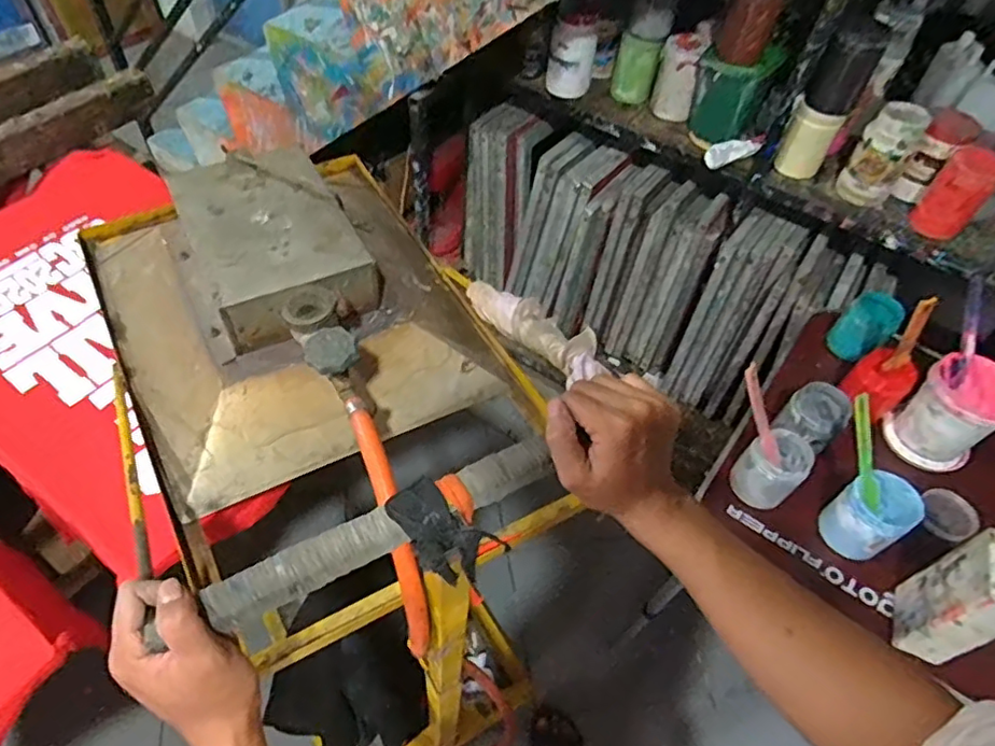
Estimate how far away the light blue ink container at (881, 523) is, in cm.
89.9
